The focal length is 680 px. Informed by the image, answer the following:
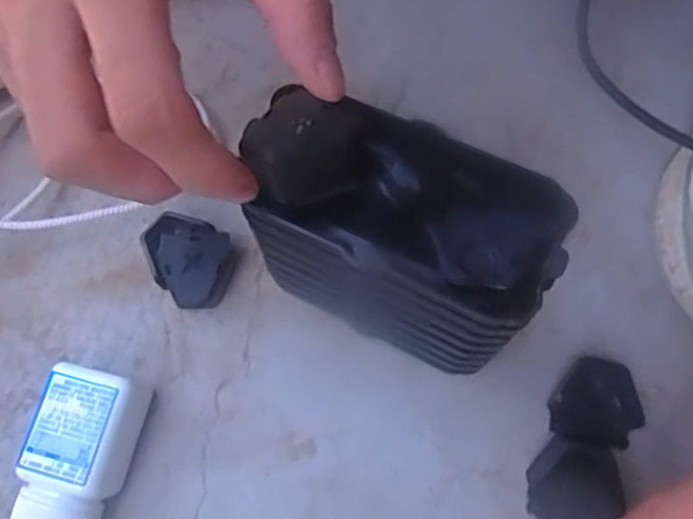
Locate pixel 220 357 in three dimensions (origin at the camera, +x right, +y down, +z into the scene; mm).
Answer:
(-63, 47, 339)

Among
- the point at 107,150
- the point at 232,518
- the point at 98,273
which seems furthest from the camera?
the point at 98,273

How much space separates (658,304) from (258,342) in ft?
0.656

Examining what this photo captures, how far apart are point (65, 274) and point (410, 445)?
195mm

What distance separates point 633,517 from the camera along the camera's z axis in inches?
10.39

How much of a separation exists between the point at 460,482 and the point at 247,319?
0.413 feet

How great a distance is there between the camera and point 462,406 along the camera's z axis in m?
0.329

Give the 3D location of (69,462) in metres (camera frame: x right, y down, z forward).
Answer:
(-0.115, 0.083, 0.287)

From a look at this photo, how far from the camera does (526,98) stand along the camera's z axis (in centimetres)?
38.4

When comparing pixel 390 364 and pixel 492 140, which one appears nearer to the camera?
pixel 390 364

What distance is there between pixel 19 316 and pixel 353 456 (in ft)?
0.600

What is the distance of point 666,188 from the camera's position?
0.347m

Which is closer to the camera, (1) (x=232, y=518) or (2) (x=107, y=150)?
(2) (x=107, y=150)

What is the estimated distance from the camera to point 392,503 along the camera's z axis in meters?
0.317

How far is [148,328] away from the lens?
34.4 cm

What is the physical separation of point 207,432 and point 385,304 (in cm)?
12.1

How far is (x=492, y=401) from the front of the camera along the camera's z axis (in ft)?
1.081

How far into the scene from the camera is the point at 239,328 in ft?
1.126

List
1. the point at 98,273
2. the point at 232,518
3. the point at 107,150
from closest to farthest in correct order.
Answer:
the point at 107,150, the point at 232,518, the point at 98,273

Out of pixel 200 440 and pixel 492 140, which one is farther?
pixel 492 140

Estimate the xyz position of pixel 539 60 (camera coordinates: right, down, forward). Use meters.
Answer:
(0.113, -0.117, 0.391)

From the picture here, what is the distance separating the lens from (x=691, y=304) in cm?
31.2

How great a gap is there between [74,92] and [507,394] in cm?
24.2
